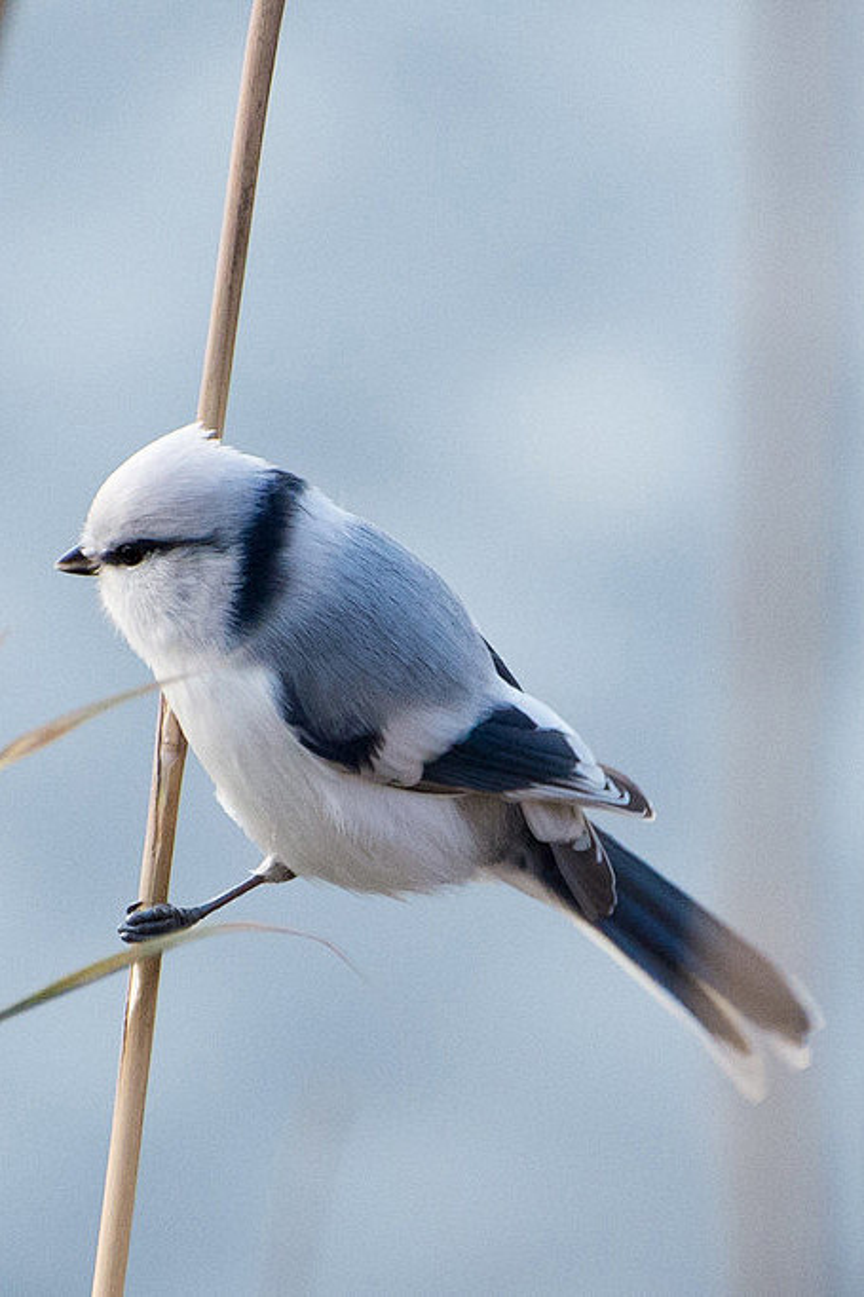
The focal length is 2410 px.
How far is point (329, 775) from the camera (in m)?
0.332
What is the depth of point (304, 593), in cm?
32.7
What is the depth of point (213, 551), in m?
0.322
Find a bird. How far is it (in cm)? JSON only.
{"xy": [392, 732], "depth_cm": 33.0}
